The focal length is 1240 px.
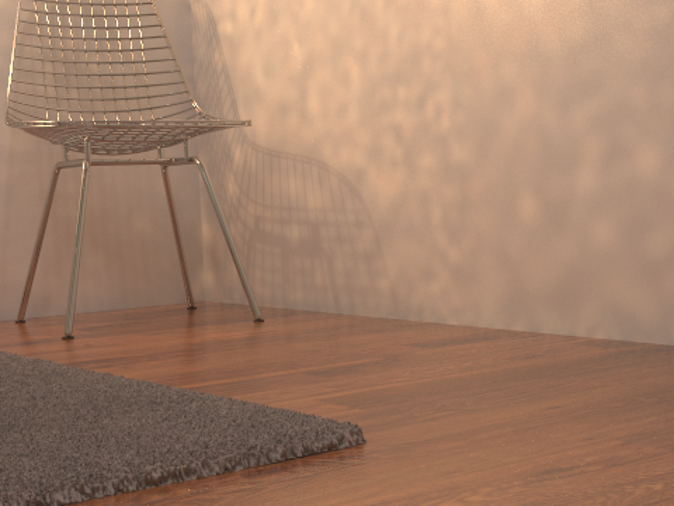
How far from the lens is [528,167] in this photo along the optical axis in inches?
97.7

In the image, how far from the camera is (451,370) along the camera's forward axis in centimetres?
202

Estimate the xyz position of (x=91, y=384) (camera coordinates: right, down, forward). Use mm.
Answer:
(-364, 196, 1851)

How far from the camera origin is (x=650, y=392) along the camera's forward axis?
68.3 inches

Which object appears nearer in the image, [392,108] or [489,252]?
[489,252]

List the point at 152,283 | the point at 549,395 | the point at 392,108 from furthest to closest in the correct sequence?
the point at 152,283 → the point at 392,108 → the point at 549,395

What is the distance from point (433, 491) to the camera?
122 cm

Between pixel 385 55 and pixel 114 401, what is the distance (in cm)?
134

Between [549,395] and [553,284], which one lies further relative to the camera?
[553,284]

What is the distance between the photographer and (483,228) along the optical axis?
8.51ft

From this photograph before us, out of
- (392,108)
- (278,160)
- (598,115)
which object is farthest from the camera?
(278,160)

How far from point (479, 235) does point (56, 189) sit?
1.21m

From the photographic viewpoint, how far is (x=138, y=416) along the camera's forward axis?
160 cm

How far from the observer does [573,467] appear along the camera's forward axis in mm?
1299

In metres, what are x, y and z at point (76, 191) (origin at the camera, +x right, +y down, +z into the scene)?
(-0.68, -0.16, 3.27)

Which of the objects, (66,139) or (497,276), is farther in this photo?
(66,139)

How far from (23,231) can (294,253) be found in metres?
0.69

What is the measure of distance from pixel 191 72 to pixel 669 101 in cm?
163

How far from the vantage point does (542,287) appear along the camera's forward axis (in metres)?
2.47

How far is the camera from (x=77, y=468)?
1.30m

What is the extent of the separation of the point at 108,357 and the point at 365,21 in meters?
1.02

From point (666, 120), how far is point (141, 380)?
1.03 meters

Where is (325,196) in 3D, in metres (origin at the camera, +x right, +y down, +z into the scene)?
(-0.03, -0.14, 3.03)
